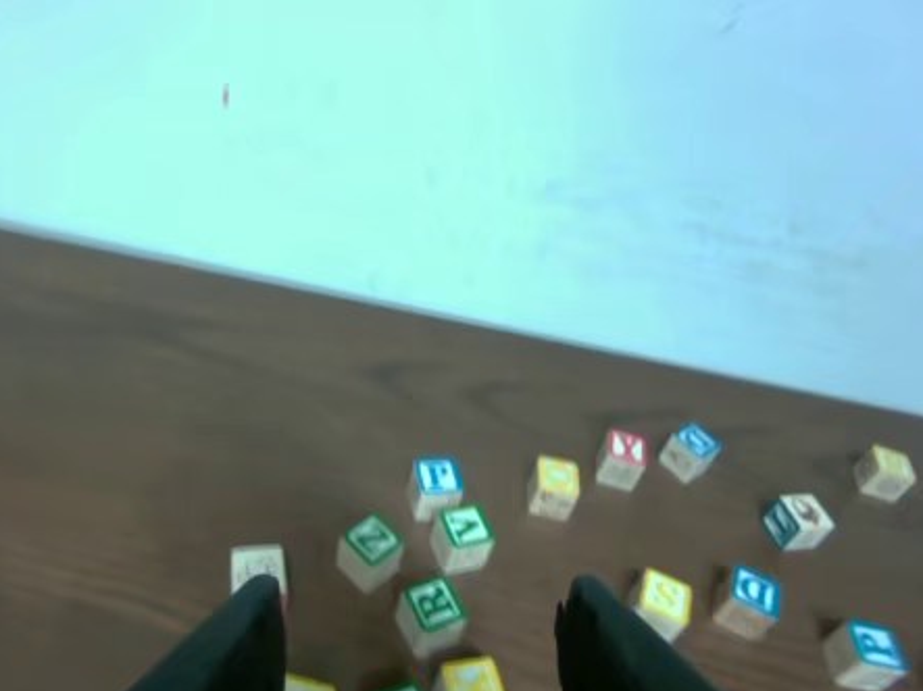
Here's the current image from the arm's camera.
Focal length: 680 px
- What is the two-direction offset between the gripper axis and the yellow block at x=476, y=689?
A: right 1 in / up 9 in
B: left 1 in / up 9 in
C: left 1 in / down 9 in
D: right 1 in / down 9 in
- D
- Give the along-axis distance from the fingertip plane to the yellow block at x=476, y=689. A rough figure will do.
- 7 in.
